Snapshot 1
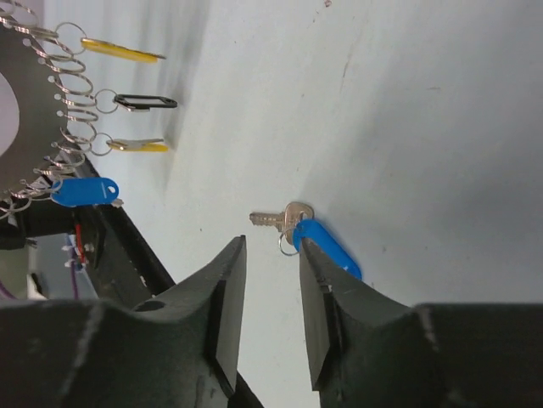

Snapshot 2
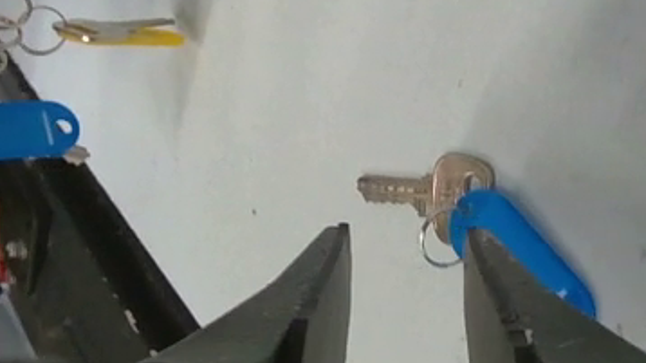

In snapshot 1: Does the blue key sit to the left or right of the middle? Left.
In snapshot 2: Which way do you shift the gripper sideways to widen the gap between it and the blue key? Right.
